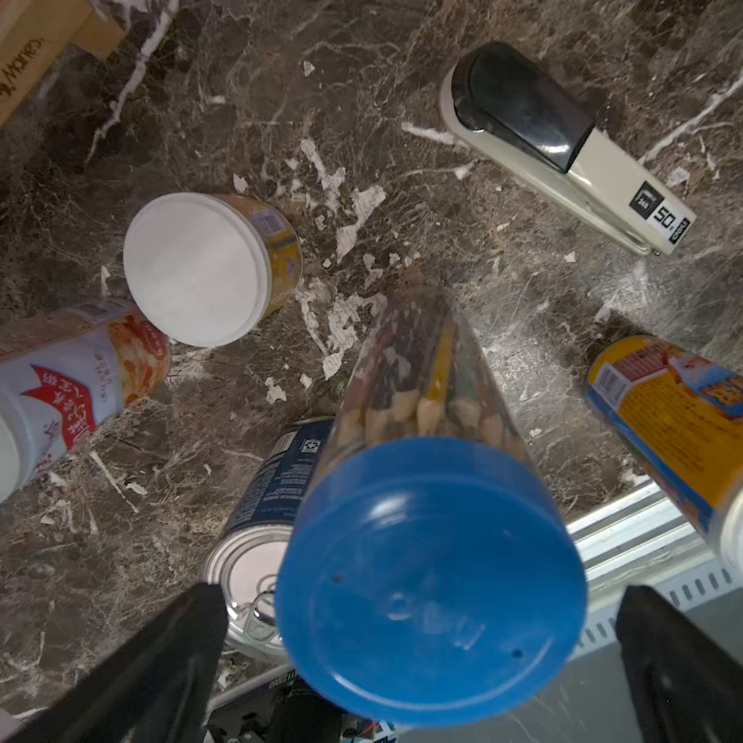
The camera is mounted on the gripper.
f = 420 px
The approach-axis offset between the TCP and the stapler at (510, 112) is 16 cm.
The sideways and vertical offset from the gripper's axis to the blue-lidded pencil jar at (431, 584) is 0 cm right and 2 cm up.
To center the stapler at (510, 112) on the tool axis, the gripper moves 4 cm right and 10 cm up.
